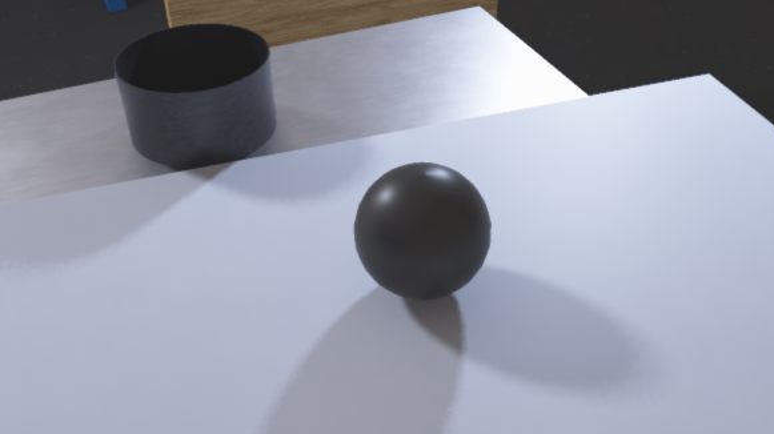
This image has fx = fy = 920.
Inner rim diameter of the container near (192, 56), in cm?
9.2
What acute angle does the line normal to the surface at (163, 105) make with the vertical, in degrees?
90
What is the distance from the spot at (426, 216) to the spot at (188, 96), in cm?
18.9
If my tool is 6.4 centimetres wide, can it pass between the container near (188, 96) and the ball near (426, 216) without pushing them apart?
yes
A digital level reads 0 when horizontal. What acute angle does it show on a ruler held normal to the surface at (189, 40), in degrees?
0
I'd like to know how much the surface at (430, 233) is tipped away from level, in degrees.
54
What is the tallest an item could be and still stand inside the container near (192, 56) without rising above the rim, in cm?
4.8
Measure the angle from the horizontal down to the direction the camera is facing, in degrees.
37
